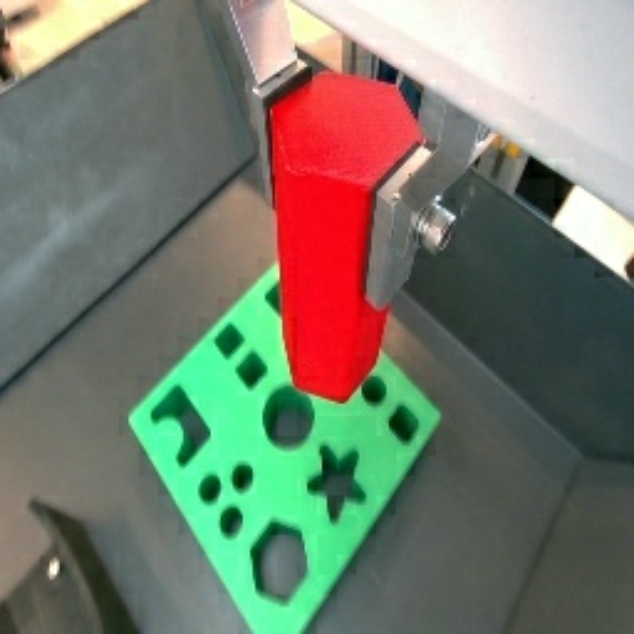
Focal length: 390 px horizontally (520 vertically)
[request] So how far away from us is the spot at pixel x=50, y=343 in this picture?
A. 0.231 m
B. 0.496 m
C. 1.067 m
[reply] B.
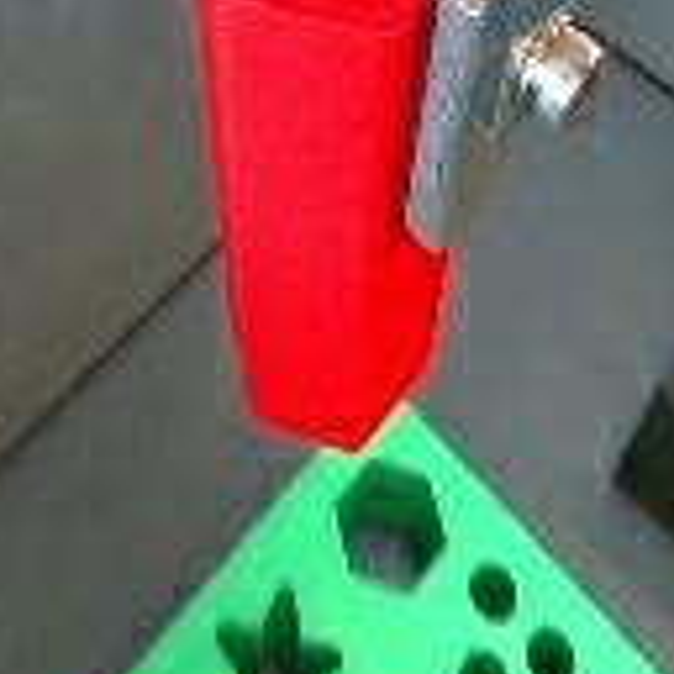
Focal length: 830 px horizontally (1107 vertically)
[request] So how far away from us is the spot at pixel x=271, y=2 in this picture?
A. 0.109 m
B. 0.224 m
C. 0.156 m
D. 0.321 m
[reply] A.
